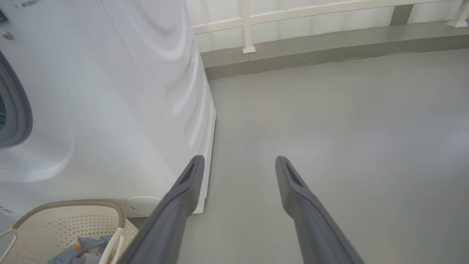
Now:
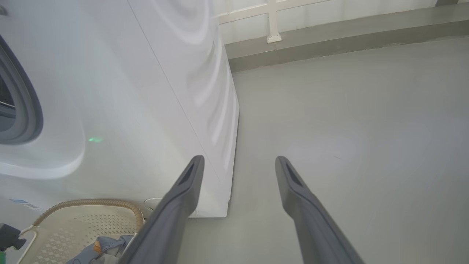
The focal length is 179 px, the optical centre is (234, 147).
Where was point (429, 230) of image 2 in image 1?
[370, 215]
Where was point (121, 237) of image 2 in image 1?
[102, 237]
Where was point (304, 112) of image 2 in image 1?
[274, 118]
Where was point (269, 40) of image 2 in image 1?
[244, 51]
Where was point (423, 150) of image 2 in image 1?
[369, 150]
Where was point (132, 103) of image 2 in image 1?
[119, 113]
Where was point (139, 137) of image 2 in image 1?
[123, 140]
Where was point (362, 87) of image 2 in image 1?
[324, 96]
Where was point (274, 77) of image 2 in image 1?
[249, 85]
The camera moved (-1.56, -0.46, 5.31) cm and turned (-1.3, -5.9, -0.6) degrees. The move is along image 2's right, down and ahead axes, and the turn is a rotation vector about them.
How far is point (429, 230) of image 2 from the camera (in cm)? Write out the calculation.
In image 1: (370, 215)
Lens distortion: too large to triangulate
Depth: about 30.7 cm
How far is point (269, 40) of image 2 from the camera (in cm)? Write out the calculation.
In image 1: (244, 51)
Lens distortion: small
Without the rotation = (244, 51) rotated by (1.3, 5.9, 0.6) degrees = (264, 45)
Shift in x = 264 - 269 = -5 px, too small to triangulate
Depth: about 95.7 cm
